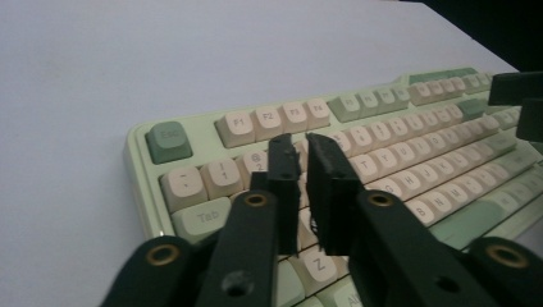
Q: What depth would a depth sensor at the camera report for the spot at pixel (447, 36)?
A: From the viewpoint of this photo, the spot at pixel (447, 36) is 45.2 centimeters away.
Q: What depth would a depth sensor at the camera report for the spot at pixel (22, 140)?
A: From the viewpoint of this photo, the spot at pixel (22, 140) is 15.7 centimeters away.
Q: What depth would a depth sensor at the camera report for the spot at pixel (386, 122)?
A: From the viewpoint of this photo, the spot at pixel (386, 122) is 19.7 centimeters away.
